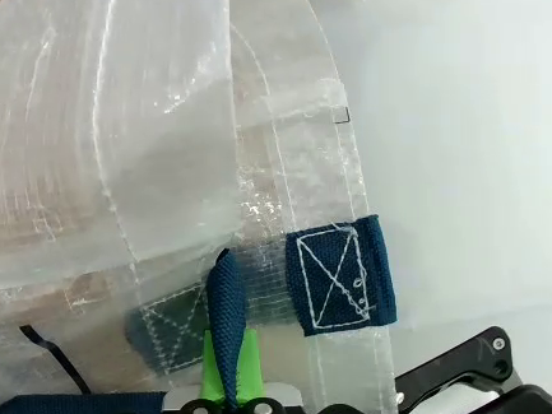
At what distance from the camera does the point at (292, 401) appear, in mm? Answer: The depth is 112 mm.
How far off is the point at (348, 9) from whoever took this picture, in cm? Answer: Roughly 141.4 cm.
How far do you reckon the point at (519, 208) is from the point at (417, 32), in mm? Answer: I'd say 627 mm.
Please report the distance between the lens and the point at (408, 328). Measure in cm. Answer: 150.9 cm, roughly.
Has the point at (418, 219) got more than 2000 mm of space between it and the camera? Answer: No.
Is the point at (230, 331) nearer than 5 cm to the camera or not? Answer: No.
